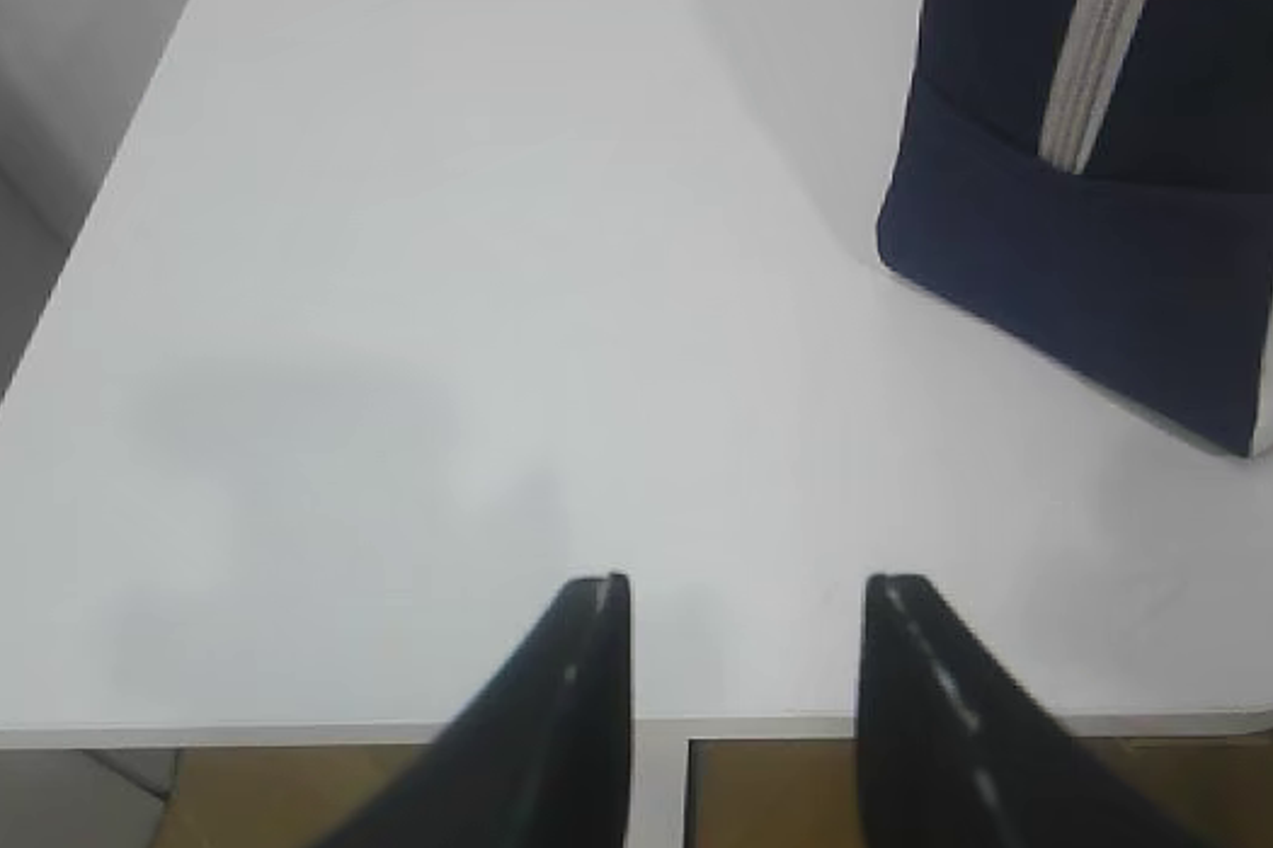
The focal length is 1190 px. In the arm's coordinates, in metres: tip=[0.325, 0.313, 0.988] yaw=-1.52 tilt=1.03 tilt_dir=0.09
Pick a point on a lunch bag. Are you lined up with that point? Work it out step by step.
Lunch bag: pixel (1162, 47)
Where the gripper would land, going straight down: below the picture
Gap right in the picture ≈ 0.082 m
Gap up in the picture ≈ 0.151 m
Picture right, in the arm's axes = (cos(yaw), sin(yaw)) = (cos(-1.52), sin(-1.52)) = (0.051, -0.999)
Picture up, in the arm's axes = (-sin(yaw), cos(yaw)) = (0.999, 0.051)
Move = gap right · picture right + gap up · picture up = 0.082 · (0.051, -0.999) + 0.151 · (0.999, 0.051) = (0.155, -0.074) m
New position = tip + move = (0.325, 0.313) + (0.155, -0.074) = (0.480, 0.239) m
Distance to move = √(0.155² + (-0.074)²) = 0.172 m
Lined up (within 0.02 m)? 0.172 ≥ 0.02, so no
